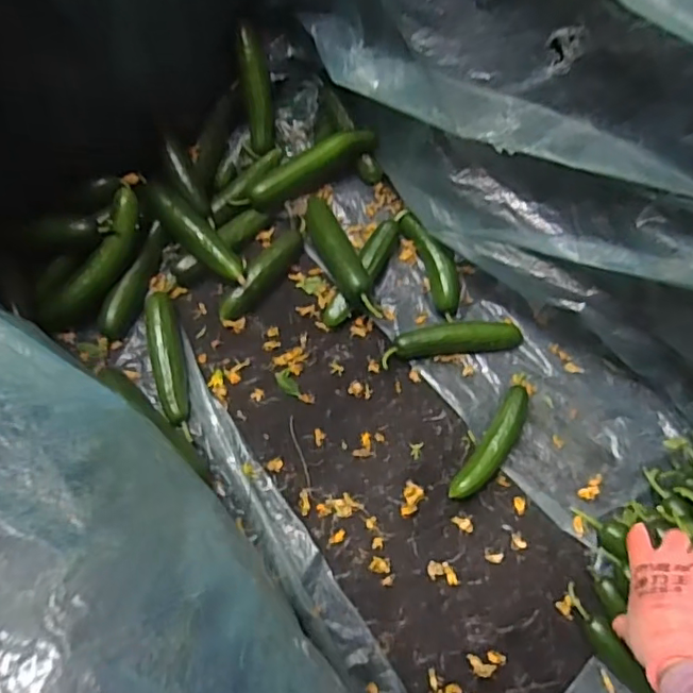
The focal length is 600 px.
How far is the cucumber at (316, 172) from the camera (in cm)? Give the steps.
Edge pixels: (251, 204), (374, 135)
Actual span ≈ 18.2 cm
Span in pixels = √((374 − 251)² + (204 − 135)²) = 141 px
Distance = focal length × actual span ÷ span in pixels = 600 × 18.2 ÷ 141 = 77.4 cm
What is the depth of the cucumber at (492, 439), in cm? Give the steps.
Edge pixels: (524, 387), (454, 500)
Actual span ≈ 15.1 cm
Span in pixels = √((524 − 454)² + (500 − 387)²) = 133 px
Distance = focal length × actual span ÷ span in pixels = 600 × 15.1 ÷ 133 = 68.1 cm
